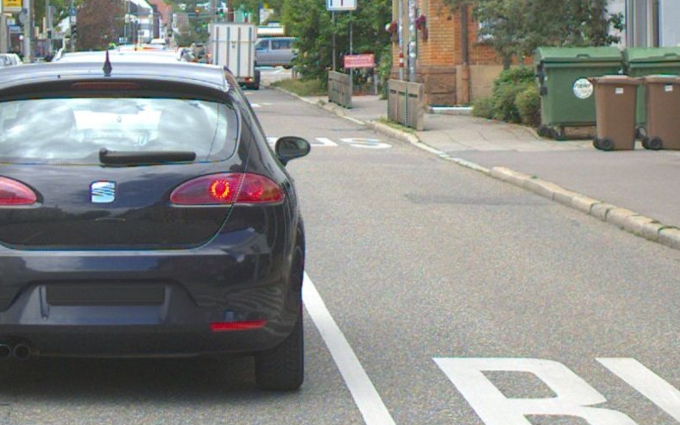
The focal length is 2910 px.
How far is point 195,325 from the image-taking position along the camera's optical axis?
1187 centimetres

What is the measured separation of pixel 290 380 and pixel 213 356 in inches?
15.6

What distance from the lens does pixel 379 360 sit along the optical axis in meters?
14.3

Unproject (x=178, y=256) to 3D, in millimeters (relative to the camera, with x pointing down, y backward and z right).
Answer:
(178, -11906, -662)

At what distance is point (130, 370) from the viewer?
12.0m

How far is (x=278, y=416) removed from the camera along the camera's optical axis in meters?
12.1

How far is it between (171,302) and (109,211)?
0.45 metres

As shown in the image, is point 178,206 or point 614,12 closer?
point 178,206

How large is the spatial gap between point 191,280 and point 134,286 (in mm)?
232

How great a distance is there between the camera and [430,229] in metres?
24.7

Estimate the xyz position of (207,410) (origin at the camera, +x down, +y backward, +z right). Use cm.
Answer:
(83, -1236, -56)

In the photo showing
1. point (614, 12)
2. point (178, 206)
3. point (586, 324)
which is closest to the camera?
point (178, 206)

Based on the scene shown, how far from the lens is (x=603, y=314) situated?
16.9 m

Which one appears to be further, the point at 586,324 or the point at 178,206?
the point at 586,324

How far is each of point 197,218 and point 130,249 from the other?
311mm

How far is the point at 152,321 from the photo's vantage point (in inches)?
465

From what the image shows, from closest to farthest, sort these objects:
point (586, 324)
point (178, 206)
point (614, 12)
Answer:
point (178, 206) < point (586, 324) < point (614, 12)

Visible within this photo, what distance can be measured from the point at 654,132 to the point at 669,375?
91.8ft

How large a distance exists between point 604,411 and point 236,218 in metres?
1.85

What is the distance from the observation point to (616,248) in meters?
22.5

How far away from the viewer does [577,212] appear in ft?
88.9

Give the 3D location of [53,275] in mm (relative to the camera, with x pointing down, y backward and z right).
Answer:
(256, -11805, -1160)
